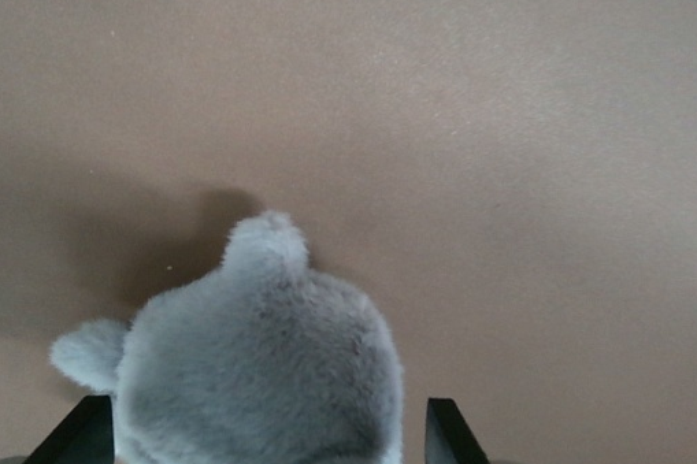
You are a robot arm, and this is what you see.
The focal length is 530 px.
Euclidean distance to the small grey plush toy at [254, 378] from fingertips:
0.03 m.
